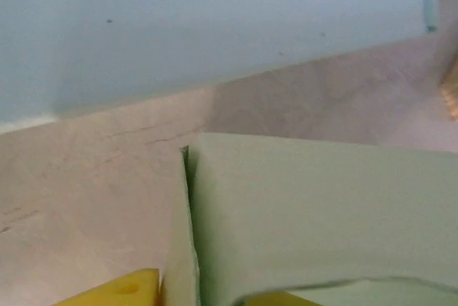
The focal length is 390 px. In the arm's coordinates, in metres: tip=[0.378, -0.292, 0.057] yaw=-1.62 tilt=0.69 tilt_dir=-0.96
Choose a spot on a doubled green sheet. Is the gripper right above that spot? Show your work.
Doubled green sheet: pixel (342, 212)
Spot straight below the gripper: (122, 252)
Gap right in the picture ≈ 0.003 m
Gap up in the picture ≈ 0.026 m
Picture right, in the arm's axes = (cos(yaw), sin(yaw)) = (cos(-1.62), sin(-1.62)) = (-0.049, -0.999)
Picture up, in the arm's axes = (-sin(yaw), cos(yaw)) = (0.999, -0.049)
Move = gap right · picture right + gap up · picture up = 0.003 · (-0.049, -0.999) + 0.026 · (0.999, -0.049) = (0.026, -0.004) m
New position = tip + move = (0.378, -0.292) + (0.026, -0.004) = (0.404, -0.296) m
Distance to move = √(0.026² + (-0.004)²) = 0.026 m
Lined up (within 0.02 m)? 0.026 ≥ 0.02, so no
